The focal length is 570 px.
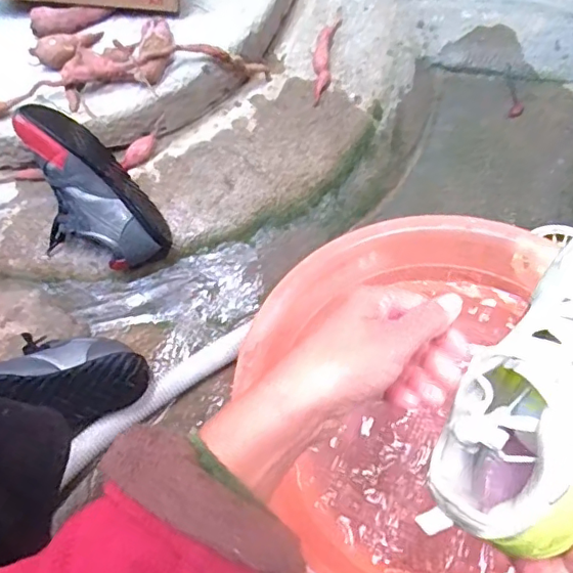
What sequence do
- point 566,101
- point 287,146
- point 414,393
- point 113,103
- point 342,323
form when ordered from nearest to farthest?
point 342,323, point 414,393, point 113,103, point 287,146, point 566,101

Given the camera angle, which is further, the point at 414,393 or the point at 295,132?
the point at 295,132

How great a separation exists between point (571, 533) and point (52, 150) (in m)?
0.62

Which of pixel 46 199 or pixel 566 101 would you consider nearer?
pixel 46 199

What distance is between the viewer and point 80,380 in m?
0.65

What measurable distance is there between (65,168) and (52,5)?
284 mm

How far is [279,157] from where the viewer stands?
2.712 feet

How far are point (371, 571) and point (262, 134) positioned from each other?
580mm

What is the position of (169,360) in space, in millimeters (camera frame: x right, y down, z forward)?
(-153, 97, 751)

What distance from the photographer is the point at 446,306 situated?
34.5cm

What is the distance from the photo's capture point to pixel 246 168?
816 millimetres

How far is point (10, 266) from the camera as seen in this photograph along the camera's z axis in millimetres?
763

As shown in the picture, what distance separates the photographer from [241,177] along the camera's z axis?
812 millimetres

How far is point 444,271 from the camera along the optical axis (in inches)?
28.77

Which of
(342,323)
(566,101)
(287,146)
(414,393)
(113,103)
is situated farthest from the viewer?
(566,101)

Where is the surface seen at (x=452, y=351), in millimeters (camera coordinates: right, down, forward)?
(104, 41, 358)

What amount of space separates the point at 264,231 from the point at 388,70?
365 mm

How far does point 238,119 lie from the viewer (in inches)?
32.81

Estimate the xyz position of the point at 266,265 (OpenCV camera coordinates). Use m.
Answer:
(-0.028, -0.030, 0.815)

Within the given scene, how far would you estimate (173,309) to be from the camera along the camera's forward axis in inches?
30.50

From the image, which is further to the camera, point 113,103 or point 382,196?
point 382,196

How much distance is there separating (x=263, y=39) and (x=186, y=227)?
0.31 m

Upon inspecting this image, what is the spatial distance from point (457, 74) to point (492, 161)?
182 mm
